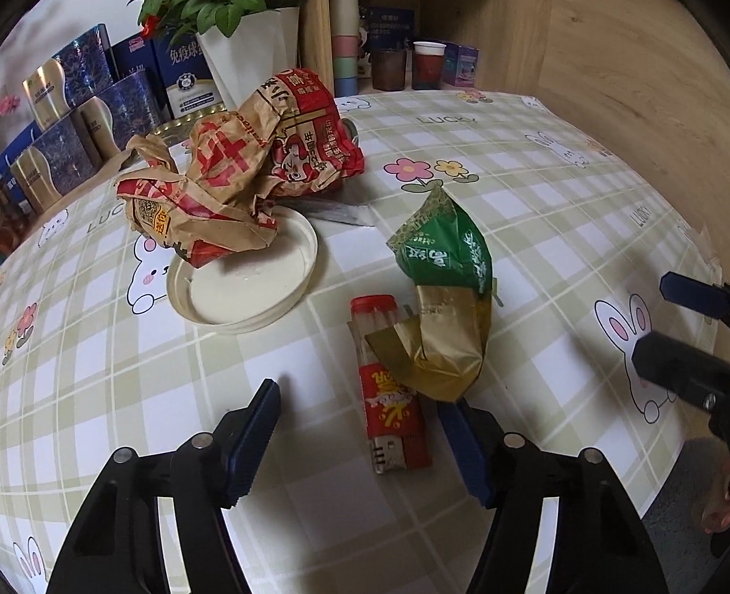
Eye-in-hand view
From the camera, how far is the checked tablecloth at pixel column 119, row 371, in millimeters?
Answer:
About 125 millimeters from the camera.
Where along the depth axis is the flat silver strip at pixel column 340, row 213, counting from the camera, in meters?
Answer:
Maybe 0.187 meters.
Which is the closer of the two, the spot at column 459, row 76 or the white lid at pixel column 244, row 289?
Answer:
The white lid at pixel column 244, row 289 is closest.
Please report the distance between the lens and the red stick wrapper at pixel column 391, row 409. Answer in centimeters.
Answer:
Looks like 11.1 centimeters.
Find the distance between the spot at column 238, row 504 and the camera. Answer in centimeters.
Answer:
Its depth is about 9.3 centimeters.
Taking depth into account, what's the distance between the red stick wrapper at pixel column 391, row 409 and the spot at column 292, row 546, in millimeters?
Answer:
It's about 73 millimeters.
